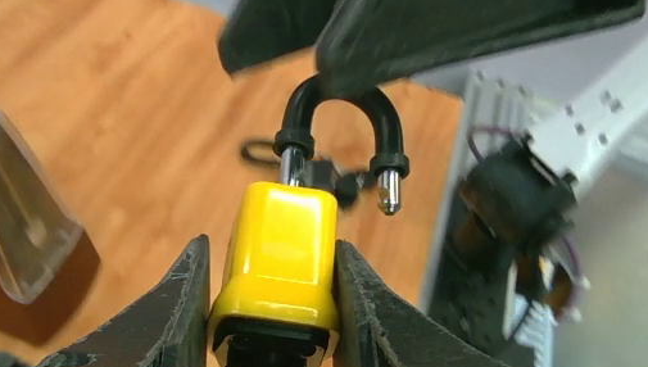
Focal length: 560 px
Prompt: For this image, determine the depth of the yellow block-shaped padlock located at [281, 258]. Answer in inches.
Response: 4.7in.

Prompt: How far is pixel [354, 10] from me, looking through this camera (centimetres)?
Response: 12.0cm.

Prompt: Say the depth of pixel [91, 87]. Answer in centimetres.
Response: 61.6cm.

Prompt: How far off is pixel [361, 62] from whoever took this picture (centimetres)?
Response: 12.2cm.

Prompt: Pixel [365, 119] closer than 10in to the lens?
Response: Nope.

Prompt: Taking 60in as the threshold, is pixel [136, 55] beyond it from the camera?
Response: Nope.

